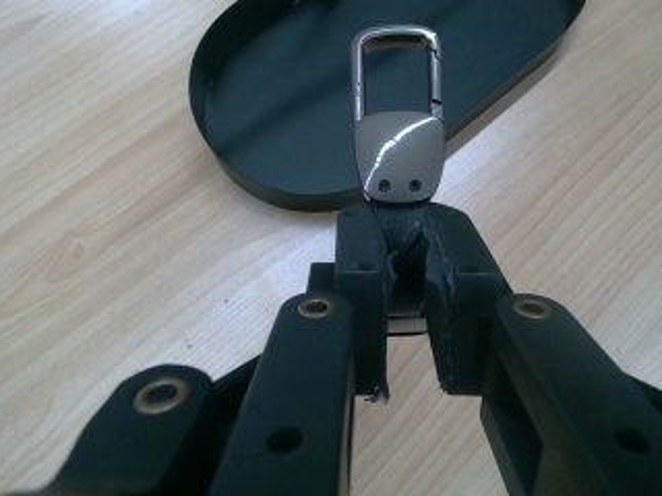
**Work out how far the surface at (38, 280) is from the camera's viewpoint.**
Roughly 28.1 centimetres

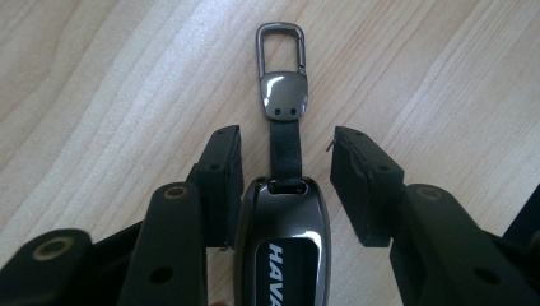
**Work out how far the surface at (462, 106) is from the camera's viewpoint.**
Roughly 14.0 centimetres

